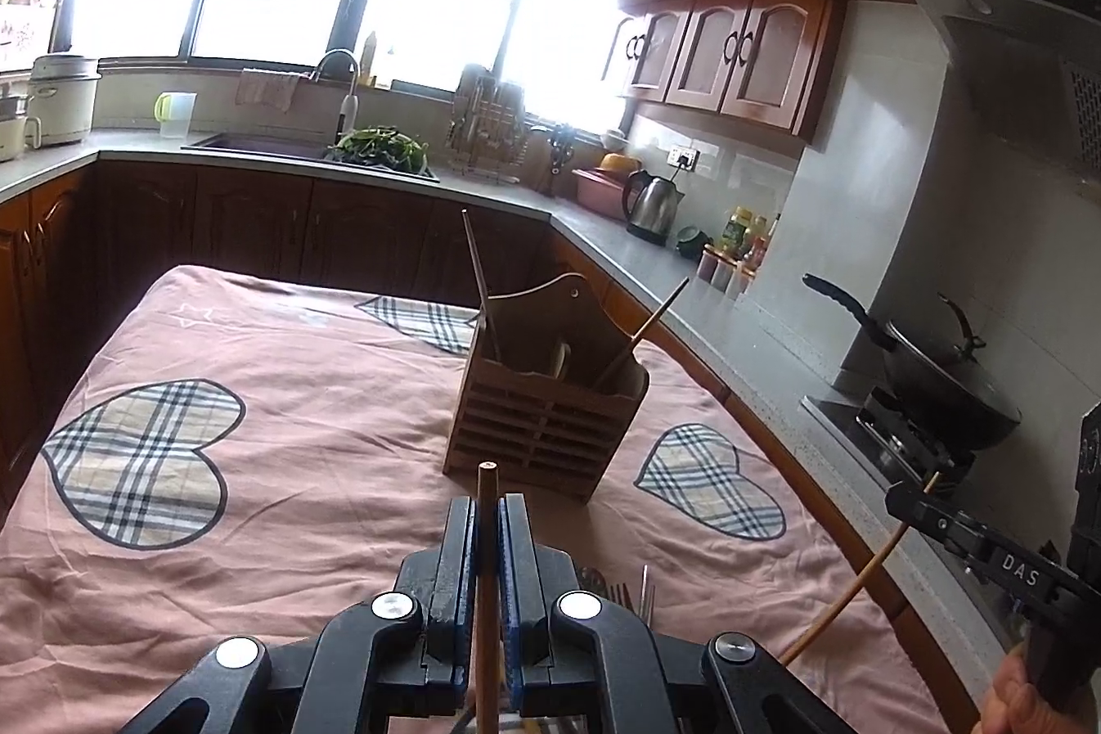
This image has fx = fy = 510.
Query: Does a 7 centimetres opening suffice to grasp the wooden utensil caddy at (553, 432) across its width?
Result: Nope
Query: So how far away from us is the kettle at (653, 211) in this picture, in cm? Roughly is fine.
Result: About 156 centimetres
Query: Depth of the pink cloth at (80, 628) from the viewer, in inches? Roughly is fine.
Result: About 8 inches
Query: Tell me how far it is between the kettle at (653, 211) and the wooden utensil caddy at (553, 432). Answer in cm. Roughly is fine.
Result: About 139 centimetres
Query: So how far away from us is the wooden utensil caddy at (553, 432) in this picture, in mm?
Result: About 421 millimetres
